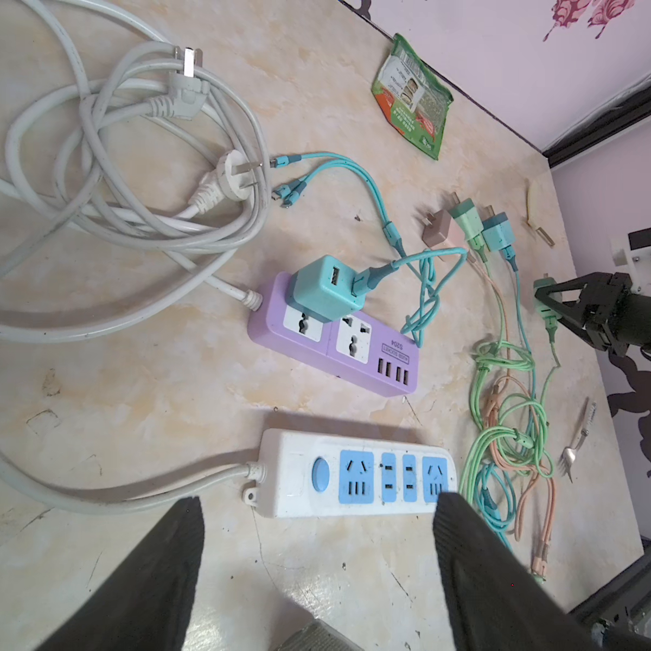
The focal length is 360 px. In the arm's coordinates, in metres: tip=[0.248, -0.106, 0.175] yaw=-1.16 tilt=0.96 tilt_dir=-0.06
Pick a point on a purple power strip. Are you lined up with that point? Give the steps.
Purple power strip: pixel (374, 358)
Going straight down, the gripper lands at: (165, 481)
Error right in the image ~ 0.152 m
Error up in the image ~ 0.086 m
Image right, in the arm's axes = (cos(yaw), sin(yaw)) = (cos(-1.16), sin(-1.16)) = (0.399, -0.917)
Image up, in the arm's axes = (-sin(yaw), cos(yaw)) = (0.917, 0.399)
Move = error right * image right + error up * image up = 0.152 * (0.399, -0.917) + 0.086 * (0.917, 0.399) = (0.140, -0.105) m
Target = tip + move = (0.248, -0.106) + (0.140, -0.105) = (0.388, -0.211) m
Distance to move = sqrt(0.140**2 + (-0.105)**2) = 0.175 m
Lined up (within 0.02 m)? 0.175 >= 0.02, so no
